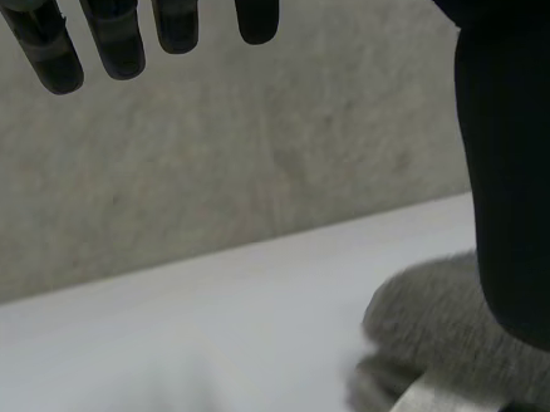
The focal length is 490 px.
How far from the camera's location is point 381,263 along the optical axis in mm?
523

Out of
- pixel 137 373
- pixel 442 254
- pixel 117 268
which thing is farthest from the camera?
pixel 117 268

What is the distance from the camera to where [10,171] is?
590 mm

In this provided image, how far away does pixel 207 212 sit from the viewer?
670 millimetres

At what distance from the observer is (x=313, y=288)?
484mm

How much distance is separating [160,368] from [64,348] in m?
0.121

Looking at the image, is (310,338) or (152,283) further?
(152,283)

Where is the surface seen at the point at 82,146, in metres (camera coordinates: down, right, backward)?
(-0.074, -0.238, -0.612)

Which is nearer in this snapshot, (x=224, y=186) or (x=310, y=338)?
(x=310, y=338)

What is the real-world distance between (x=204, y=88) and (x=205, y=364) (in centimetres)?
39.7

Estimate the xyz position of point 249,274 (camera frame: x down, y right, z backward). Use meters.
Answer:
(0.079, -0.029, -0.562)

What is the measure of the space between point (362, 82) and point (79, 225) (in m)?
0.436

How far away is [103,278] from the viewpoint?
63.6cm

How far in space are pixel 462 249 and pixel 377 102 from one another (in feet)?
0.951

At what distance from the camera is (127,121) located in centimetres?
62.6

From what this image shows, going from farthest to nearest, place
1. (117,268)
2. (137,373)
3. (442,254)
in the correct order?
(117,268)
(442,254)
(137,373)

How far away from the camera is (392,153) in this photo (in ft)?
2.450

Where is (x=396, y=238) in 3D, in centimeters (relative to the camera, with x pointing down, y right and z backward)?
(4.0, 15.0, -60.8)

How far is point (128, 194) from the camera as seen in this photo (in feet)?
2.086

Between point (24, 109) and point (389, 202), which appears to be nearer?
point (24, 109)

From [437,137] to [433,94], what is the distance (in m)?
0.065

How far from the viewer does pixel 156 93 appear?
2.077ft

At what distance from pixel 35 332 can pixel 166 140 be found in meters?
0.281
